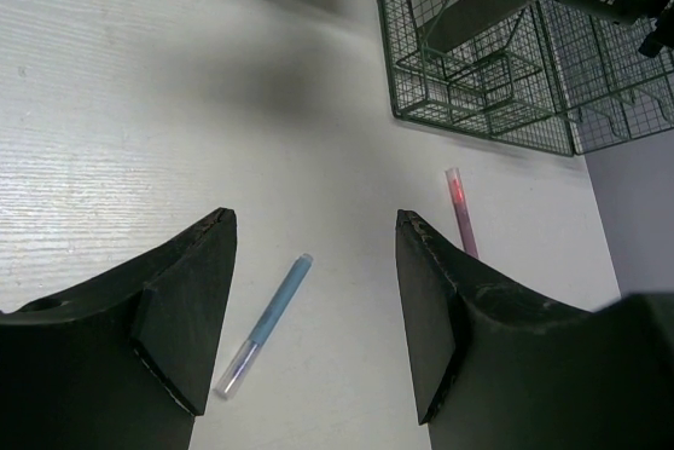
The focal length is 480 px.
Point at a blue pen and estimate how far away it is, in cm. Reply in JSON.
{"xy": [228, 384], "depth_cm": 32.2}
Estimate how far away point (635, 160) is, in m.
0.751
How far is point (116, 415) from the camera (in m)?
0.070
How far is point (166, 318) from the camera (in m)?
0.088
